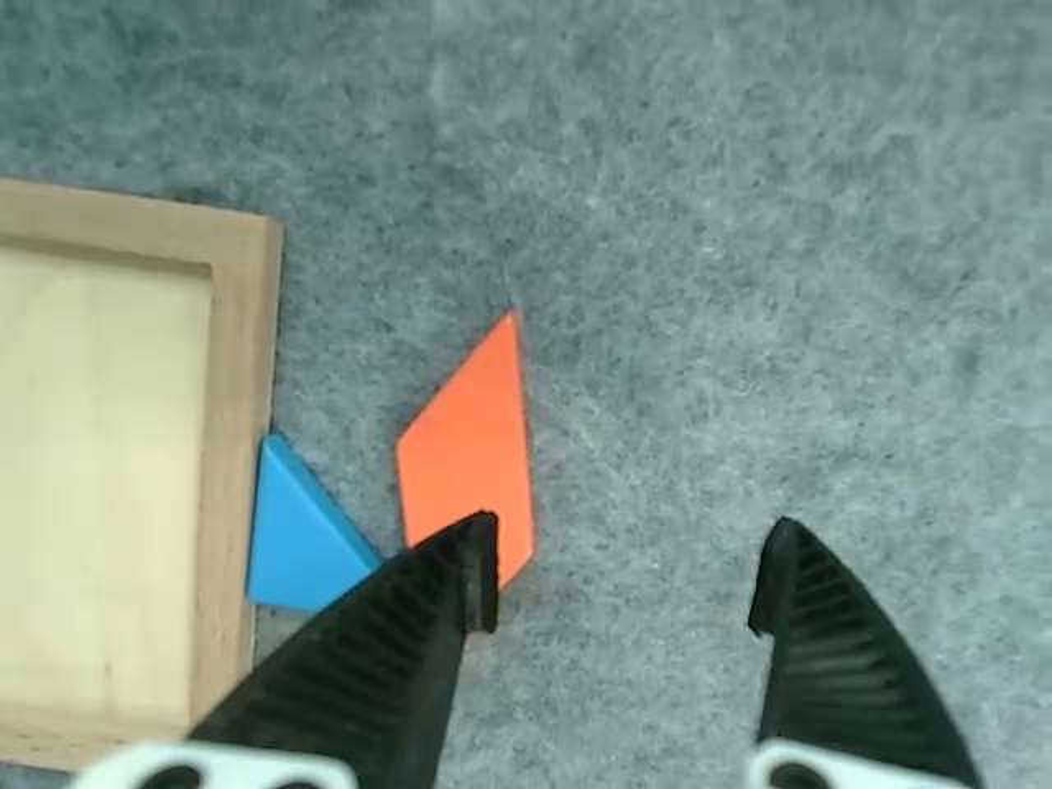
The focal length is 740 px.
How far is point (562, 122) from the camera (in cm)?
14.3
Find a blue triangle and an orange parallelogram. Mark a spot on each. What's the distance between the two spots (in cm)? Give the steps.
Blue triangle: pixel (298, 535), depth ≈ 15.0 cm
Orange parallelogram: pixel (470, 452), depth ≈ 14.7 cm
Offset across the image ≈ 3.9 cm
Depth offset = 15.0 - 14.7 = 0.3 cm
Total distance = √(offset across the image² + depth offset²) = √(3.9² + 0.3²) = 3.9 cm
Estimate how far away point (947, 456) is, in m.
0.154
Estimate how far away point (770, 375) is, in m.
0.151
